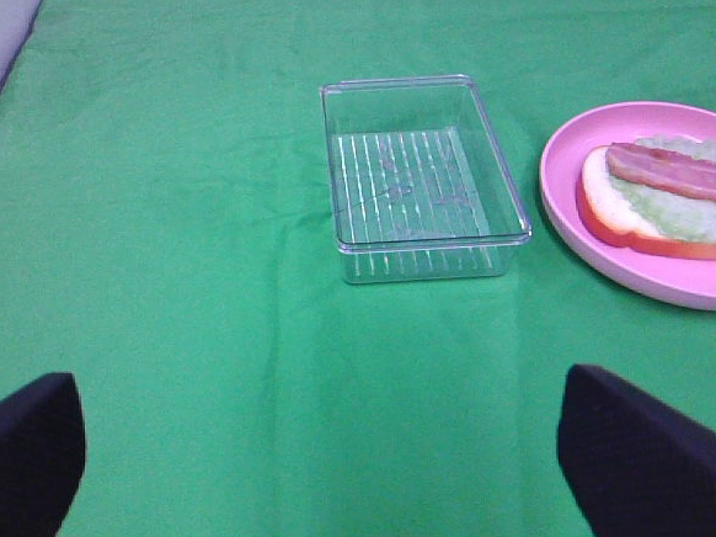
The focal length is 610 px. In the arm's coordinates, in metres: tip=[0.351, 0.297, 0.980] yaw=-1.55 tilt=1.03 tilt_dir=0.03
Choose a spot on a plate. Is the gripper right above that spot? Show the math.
Plate: at (684, 283)
Spot straight below the gripper: below the picture
Gap right in the picture ≈ 0.261 m
Gap up in the picture ≈ 0.202 m
Picture right, in the arm's axes = (cos(yaw), sin(yaw)) = (cos(-1.55), sin(-1.55)) = (0.021, -1.000)
Picture up, in the arm's axes = (-sin(yaw), cos(yaw)) = (1.000, 0.021)
Move = gap right × picture right + gap up × picture up = 0.261 × (0.021, -1.000) + 0.202 × (1.000, 0.021) = (0.207, -0.257) m
New position = tip + move = (0.351, 0.297) + (0.207, -0.257) = (0.558, 0.040) m
Length of the move = √(0.207² + (-0.257)²) = 0.330 m
Lined up (within 0.02 m)? 0.330 ≥ 0.02, so no
